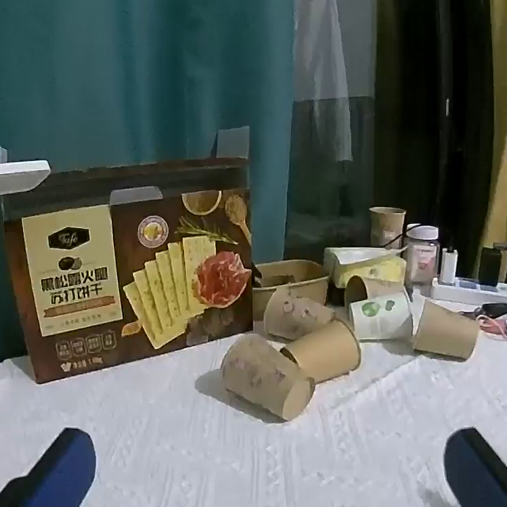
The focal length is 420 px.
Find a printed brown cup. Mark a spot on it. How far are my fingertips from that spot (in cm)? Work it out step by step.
Where the fingertips would meet: at (267, 419), depth ≈ 13.1 cm
Printed brown cup: at (447, 333), depth ≈ 51.4 cm
Forward = object depth - fingertip depth = 51.4 - 13.1 = 38.3 cm
Right of the fingertips ≈ 23.8 cm
Down from the fingertips ≈ -0.5 cm
Straight-line distance = sqrt(forward^2 + right^2 + down^2) = sqrt(38.3^2 + 23.8^2 + (-0.5)^2) = 45.1 cm
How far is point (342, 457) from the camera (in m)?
0.375
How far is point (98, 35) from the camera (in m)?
0.459
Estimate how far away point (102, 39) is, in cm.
46.5
